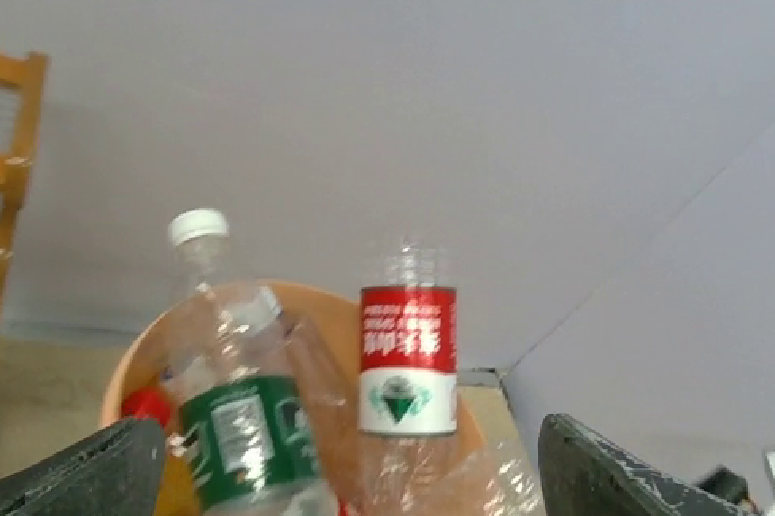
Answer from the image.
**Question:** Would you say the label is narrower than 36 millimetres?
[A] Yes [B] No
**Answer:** [B] No

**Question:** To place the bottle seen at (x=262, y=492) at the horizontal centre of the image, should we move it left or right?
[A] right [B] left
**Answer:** [A] right

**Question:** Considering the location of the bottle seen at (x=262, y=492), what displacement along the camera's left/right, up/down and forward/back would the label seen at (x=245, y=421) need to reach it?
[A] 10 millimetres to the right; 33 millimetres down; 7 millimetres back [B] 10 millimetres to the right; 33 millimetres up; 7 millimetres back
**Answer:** [A] 10 millimetres to the right; 33 millimetres down; 7 millimetres back

